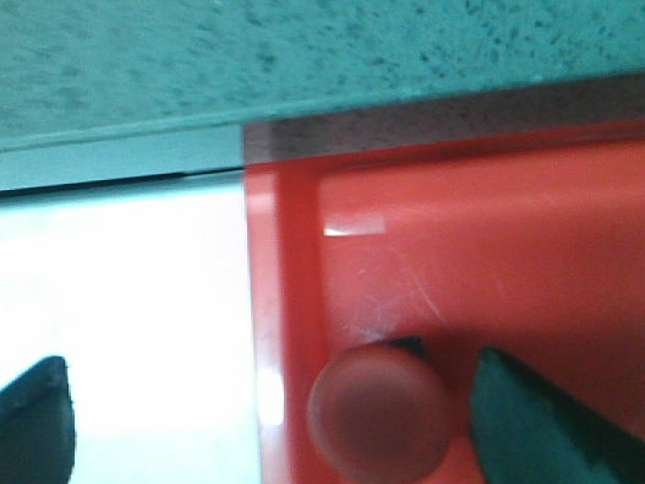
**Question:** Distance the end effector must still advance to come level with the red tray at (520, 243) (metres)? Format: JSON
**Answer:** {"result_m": 0.119}

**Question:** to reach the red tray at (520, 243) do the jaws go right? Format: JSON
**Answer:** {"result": true}

